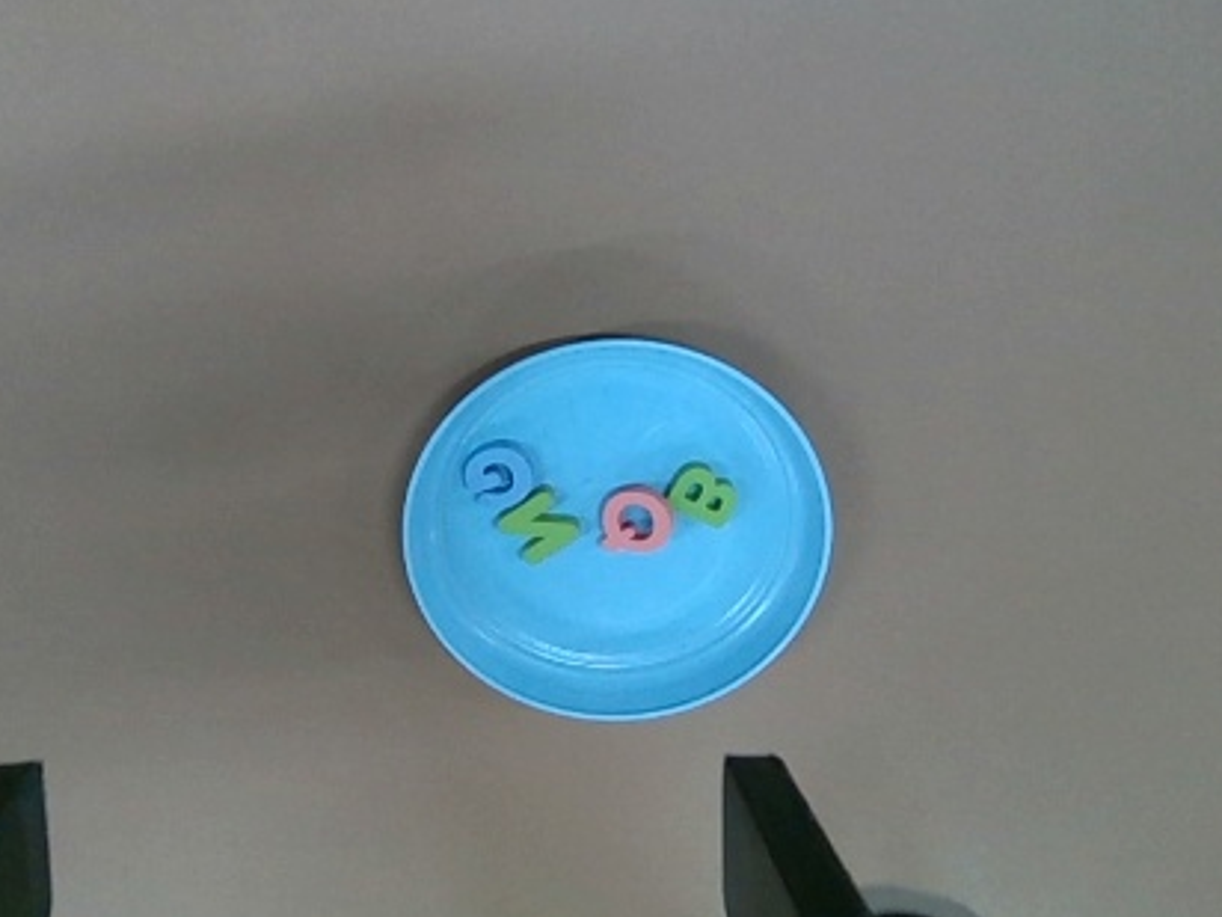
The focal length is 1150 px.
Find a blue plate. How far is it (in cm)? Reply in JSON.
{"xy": [615, 517], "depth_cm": 54.5}
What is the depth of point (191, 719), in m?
0.611
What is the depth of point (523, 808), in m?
0.618
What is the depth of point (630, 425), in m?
0.537
